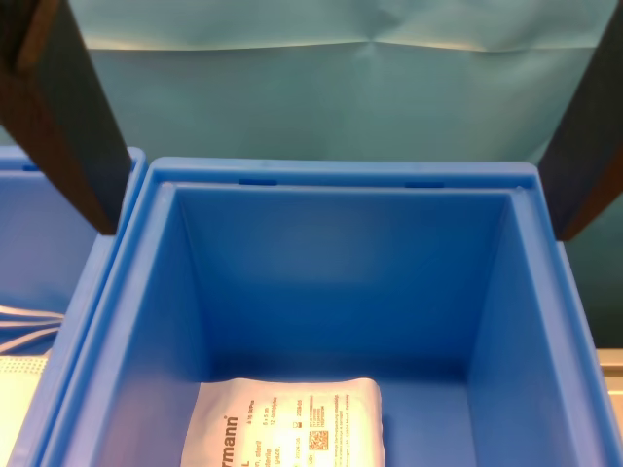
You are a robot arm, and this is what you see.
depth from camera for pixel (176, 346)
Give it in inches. 9.5
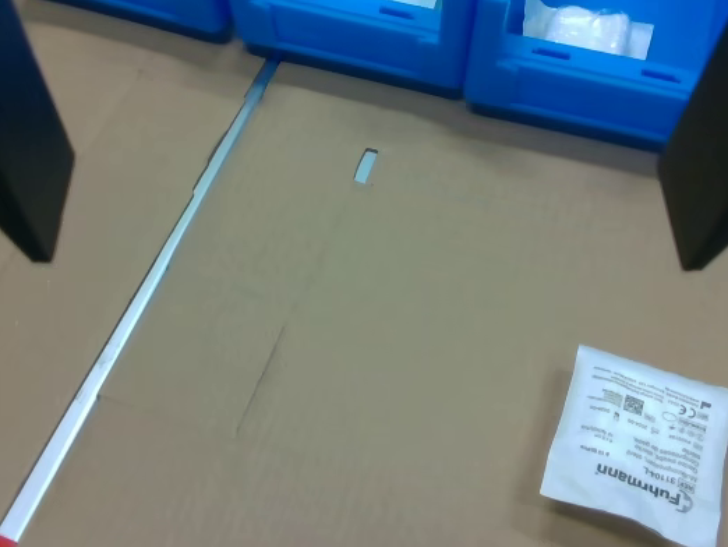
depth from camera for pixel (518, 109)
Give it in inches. 20.2
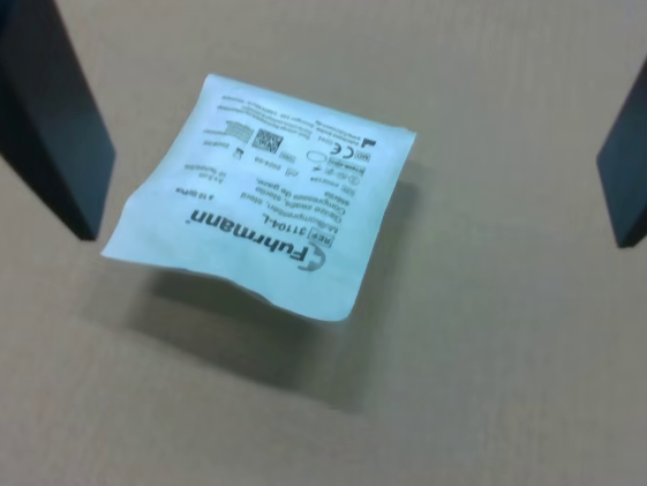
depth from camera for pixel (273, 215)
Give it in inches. 8.3
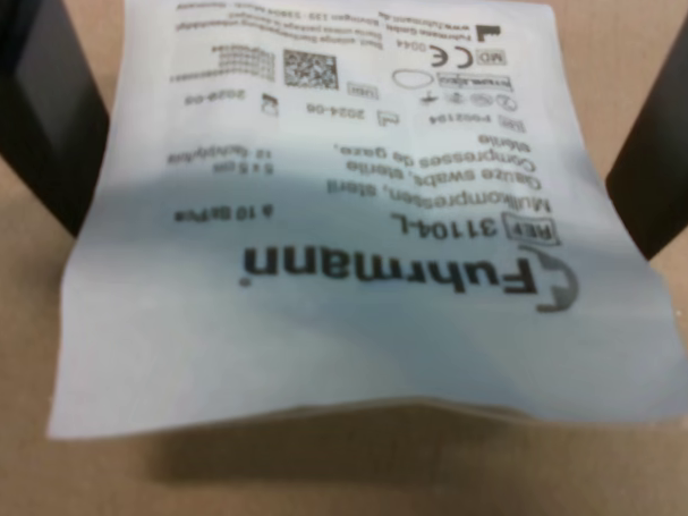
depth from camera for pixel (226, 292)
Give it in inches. 3.0
